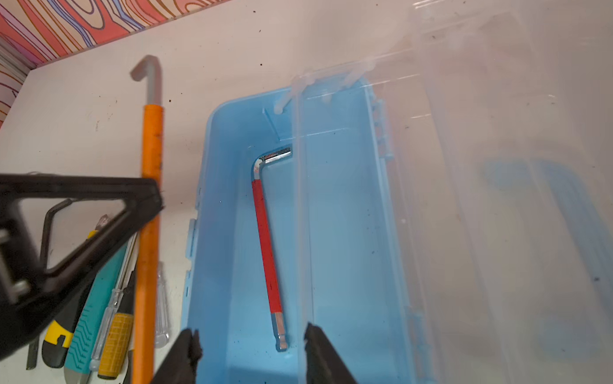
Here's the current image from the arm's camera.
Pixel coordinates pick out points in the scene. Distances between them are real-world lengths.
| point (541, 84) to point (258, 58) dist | 30.6cm |
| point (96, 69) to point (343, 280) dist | 58.5cm |
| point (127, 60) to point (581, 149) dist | 62.0cm |
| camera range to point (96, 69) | 50.7cm |
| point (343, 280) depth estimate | 27.4cm |
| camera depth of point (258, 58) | 41.0cm |
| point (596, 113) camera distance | 29.2cm |
